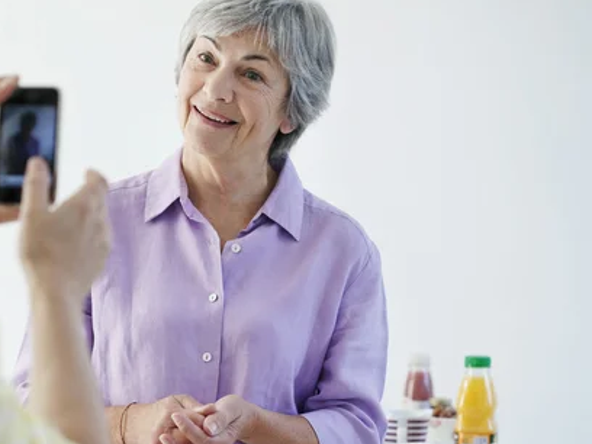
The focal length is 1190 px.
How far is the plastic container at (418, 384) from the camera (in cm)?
291.2
